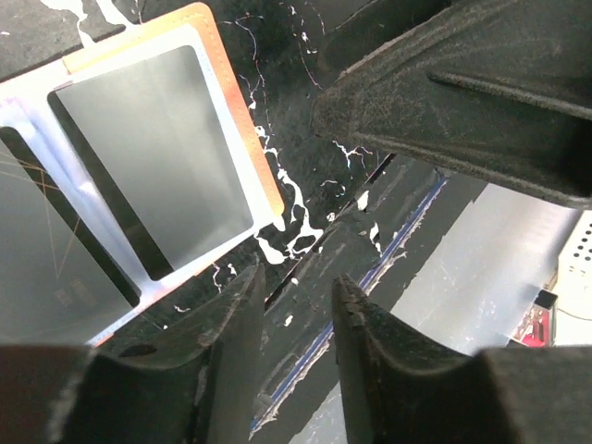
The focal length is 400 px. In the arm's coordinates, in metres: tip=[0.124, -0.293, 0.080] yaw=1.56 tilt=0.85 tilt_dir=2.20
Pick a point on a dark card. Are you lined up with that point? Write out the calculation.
Dark card: pixel (24, 281)
Spot straight below the gripper: (216, 227)
Error right in the picture ≈ -0.077 m
Error up in the picture ≈ 0.001 m
Picture right, in the arm's axes = (cos(yaw), sin(yaw)) = (cos(1.56), sin(1.56)) = (0.011, 1.000)
Picture up, in the arm's axes = (-sin(yaw), cos(yaw)) = (-1.000, 0.011)
Move = error right * picture right + error up * picture up = -0.077 * (0.011, 1.000) + 0.001 * (-1.000, 0.011) = (-0.002, -0.077) m
New position = tip + move = (0.124, -0.293) + (-0.002, -0.077) = (0.122, -0.370) m
Distance to move = sqrt((-0.002)^2 + (-0.077)^2) = 0.077 m
Lined up (within 0.02 m)? 0.077 >= 0.02, so no
